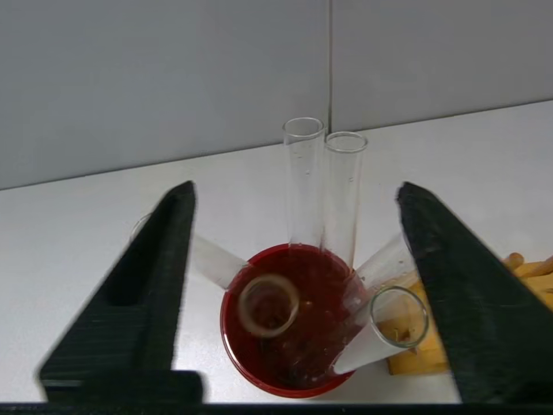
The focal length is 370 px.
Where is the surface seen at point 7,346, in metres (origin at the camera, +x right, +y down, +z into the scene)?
(-0.233, 0.120, 0.312)

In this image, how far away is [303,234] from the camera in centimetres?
33.4

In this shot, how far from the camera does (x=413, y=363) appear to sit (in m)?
0.257

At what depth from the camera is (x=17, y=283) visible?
343 millimetres

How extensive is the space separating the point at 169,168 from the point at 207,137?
0.059 meters

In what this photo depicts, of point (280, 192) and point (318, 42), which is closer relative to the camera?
point (318, 42)

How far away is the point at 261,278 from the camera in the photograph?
0.228 m

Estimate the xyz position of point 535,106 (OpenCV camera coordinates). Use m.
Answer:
(0.259, -0.101, 0.375)

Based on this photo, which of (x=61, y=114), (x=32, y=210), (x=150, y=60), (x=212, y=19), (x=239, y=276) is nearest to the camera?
(x=239, y=276)

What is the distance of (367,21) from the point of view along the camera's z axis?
0.272m

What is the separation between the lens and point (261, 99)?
1.083ft

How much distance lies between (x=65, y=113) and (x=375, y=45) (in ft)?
0.879

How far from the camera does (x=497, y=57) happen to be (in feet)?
1.038

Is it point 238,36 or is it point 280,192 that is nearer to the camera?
point 238,36

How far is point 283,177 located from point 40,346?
26.2cm

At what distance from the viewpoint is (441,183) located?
34.4cm

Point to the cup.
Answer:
(286,323)

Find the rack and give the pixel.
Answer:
[552,300]

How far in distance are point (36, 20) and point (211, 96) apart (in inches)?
5.30
